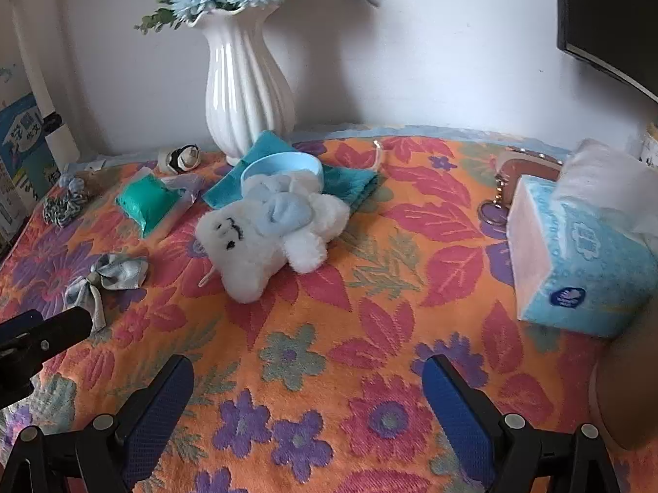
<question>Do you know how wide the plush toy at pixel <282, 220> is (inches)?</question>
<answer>3.3 inches.</answer>
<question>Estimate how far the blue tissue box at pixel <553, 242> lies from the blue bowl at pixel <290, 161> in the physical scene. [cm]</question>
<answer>21.6 centimetres.</answer>
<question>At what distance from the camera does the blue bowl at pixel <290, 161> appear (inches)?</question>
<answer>10.1 inches.</answer>
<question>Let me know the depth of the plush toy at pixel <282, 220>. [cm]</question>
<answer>16.8 centimetres.</answer>
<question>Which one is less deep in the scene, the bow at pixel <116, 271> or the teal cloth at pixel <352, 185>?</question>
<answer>The bow.</answer>
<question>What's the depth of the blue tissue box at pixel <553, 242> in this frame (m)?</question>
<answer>0.110 metres.</answer>
